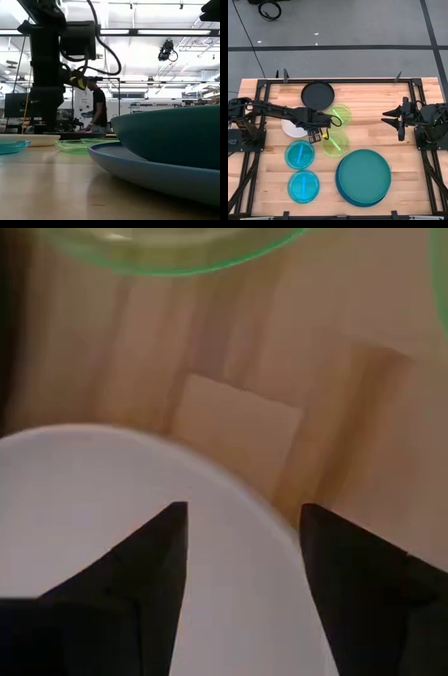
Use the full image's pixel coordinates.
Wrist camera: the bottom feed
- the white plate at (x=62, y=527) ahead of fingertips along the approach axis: 5.1 cm
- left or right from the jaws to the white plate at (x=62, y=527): Left
